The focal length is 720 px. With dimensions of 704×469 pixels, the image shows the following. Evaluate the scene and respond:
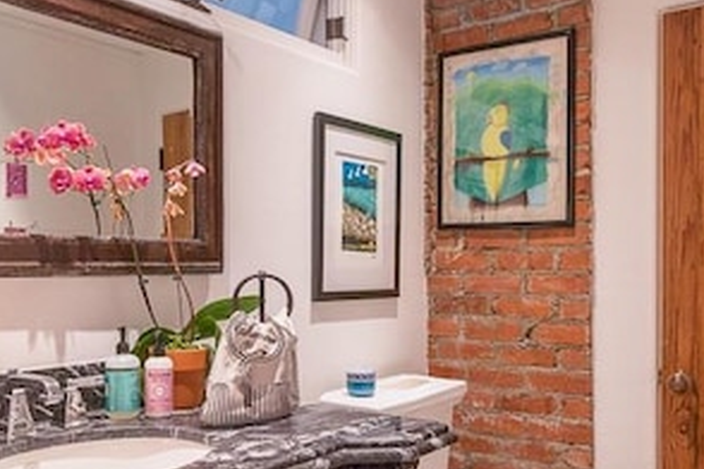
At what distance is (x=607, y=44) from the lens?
2.38 metres

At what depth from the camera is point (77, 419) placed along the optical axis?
143 cm

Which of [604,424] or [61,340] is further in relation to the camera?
[604,424]

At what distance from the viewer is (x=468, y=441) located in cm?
254

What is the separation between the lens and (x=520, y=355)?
246 centimetres

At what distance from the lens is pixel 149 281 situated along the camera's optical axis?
1.70 metres

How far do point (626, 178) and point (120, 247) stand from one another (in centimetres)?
156

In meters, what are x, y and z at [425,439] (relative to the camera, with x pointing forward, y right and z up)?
(1.32, 0.13, -0.38)

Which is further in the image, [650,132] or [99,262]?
[650,132]

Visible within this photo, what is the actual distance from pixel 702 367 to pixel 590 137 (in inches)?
30.8

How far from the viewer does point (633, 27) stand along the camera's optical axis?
2.34m

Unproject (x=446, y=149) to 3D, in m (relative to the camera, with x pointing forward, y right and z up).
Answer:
(2.67, 0.34, 0.30)

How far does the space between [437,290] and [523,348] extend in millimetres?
385

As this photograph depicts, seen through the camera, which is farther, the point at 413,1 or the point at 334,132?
the point at 413,1

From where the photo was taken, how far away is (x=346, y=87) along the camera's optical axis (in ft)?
7.65

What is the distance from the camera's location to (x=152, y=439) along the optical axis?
4.57 feet

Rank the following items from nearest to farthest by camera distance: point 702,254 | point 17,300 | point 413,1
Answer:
point 17,300 → point 702,254 → point 413,1

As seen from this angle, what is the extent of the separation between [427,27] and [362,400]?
143cm

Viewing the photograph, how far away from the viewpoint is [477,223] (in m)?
2.57

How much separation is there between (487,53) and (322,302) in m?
1.07

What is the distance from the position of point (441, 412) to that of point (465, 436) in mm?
334

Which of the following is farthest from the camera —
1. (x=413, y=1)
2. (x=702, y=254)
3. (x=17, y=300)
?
(x=413, y=1)

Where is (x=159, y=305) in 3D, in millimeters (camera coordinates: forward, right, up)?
(1715, -465, -173)
